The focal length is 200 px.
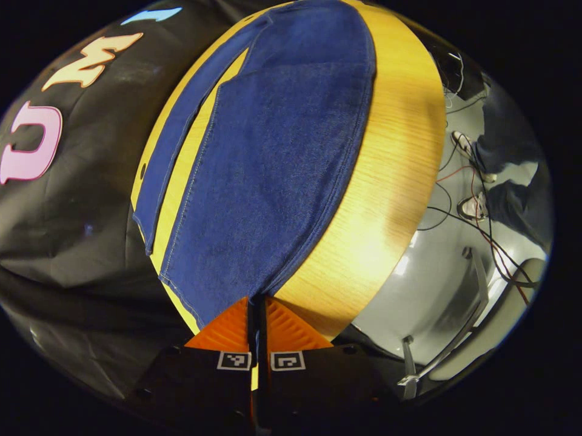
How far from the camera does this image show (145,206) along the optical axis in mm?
332

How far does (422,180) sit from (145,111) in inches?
28.18

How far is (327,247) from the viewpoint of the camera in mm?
114

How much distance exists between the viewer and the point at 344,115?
4.20 inches

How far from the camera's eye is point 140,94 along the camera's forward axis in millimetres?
348

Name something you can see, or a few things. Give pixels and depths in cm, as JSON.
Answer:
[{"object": "wooden bench", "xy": [390, 181], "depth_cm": 9.5}, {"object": "blue denim jeans", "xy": [268, 175], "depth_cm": 14.0}]

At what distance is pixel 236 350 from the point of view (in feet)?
0.22

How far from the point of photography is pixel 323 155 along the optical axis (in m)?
0.12

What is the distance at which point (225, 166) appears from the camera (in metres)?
0.18

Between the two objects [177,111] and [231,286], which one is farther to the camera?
[177,111]

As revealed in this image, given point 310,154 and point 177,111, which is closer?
point 310,154

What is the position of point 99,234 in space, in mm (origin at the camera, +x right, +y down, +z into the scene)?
(-640, 61, 410)

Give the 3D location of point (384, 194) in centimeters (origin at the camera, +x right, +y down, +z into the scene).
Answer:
(5.1, -1.5, 9.7)

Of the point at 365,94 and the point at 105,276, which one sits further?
the point at 105,276

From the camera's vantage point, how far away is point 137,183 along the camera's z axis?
45.2 centimetres

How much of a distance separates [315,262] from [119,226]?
714 mm

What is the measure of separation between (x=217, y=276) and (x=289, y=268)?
0.08m

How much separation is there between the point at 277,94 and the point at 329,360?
206 mm
